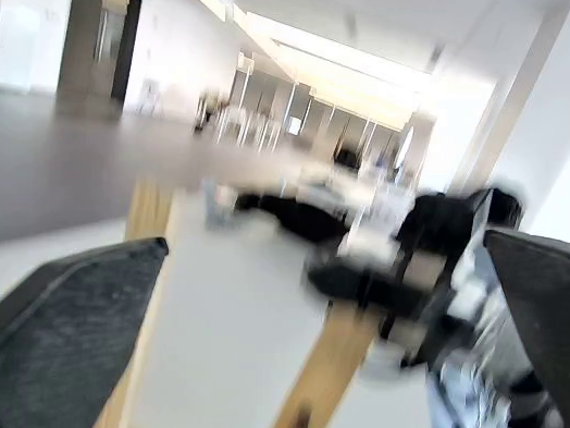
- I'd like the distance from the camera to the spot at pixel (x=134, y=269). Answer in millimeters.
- Estimated at 81 millimeters.
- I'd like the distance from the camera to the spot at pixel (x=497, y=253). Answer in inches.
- Close to 3.4 inches.
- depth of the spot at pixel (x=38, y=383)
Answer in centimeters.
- It's about 5.2 centimeters away.
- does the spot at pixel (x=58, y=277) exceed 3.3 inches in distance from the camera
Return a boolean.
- False
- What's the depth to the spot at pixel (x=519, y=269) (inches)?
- About 3.0 inches from the camera.
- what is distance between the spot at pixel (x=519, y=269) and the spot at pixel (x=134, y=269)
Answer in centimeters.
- My estimate is 9.3 centimeters.
